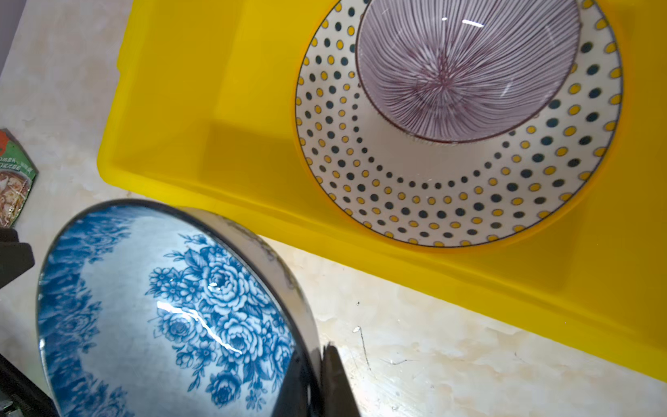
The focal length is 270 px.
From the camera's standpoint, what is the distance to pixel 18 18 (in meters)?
0.385

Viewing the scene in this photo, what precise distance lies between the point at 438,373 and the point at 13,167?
54.5 centimetres

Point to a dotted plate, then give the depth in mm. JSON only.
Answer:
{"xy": [420, 190], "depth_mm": 207}

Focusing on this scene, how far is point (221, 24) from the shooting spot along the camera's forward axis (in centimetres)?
25.7

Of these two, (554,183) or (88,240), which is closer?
(88,240)

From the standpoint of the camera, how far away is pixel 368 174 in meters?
0.213

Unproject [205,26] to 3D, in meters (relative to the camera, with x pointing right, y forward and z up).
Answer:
(-0.117, 0.239, 0.156)

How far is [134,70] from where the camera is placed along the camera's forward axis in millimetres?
191

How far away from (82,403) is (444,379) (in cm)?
23.7

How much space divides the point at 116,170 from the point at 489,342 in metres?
0.309

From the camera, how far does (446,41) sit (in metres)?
0.187

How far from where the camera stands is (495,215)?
0.609ft

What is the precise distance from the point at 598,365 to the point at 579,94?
0.592 feet

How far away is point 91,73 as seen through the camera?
12.67 inches

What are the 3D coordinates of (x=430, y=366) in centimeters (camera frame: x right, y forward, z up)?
(7.9, 23.3, -12.3)

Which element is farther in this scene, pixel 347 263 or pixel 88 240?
pixel 347 263

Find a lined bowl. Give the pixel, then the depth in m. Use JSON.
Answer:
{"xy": [466, 60], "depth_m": 0.186}

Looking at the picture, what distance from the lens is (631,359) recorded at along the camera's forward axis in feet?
0.424

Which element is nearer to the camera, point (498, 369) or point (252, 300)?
point (252, 300)
